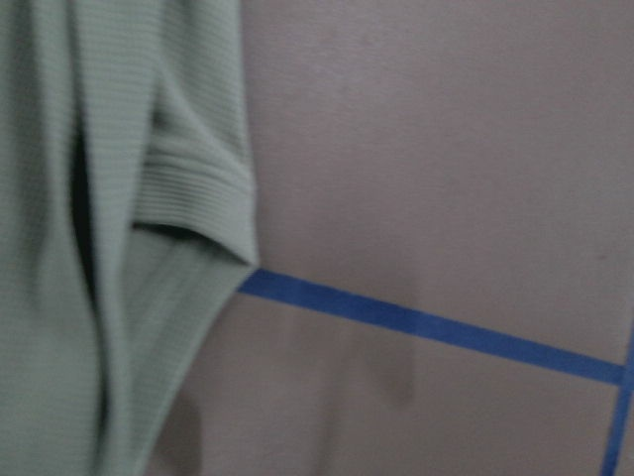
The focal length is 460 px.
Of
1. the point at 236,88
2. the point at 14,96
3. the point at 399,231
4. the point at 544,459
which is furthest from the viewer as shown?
the point at 544,459

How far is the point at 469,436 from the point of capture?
0.639 ft

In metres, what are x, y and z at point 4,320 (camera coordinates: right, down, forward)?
(-0.094, 0.025, 0.137)

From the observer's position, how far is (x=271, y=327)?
0.17 m

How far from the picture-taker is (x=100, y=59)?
14.5cm

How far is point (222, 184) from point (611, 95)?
7.66 inches

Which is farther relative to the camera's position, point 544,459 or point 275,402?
point 544,459

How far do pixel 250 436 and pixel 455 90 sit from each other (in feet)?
0.52

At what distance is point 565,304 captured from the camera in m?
0.21

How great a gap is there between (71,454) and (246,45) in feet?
0.49

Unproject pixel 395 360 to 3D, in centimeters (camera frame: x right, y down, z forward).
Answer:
(3.1, 5.0, 18.4)

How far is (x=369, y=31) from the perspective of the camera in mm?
181

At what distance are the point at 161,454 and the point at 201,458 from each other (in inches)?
0.53

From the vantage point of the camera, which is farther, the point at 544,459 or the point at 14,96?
the point at 544,459

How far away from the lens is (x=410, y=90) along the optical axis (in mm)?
187

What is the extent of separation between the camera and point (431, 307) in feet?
0.62

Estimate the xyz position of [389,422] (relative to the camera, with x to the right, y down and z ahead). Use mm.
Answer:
(29, 74, 183)

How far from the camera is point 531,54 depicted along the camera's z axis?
0.680 ft

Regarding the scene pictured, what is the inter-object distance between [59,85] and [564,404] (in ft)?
0.79

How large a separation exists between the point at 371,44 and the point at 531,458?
0.632 ft

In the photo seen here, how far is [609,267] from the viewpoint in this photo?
0.22 meters

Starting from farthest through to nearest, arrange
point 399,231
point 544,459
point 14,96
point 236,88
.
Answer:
point 544,459
point 399,231
point 236,88
point 14,96
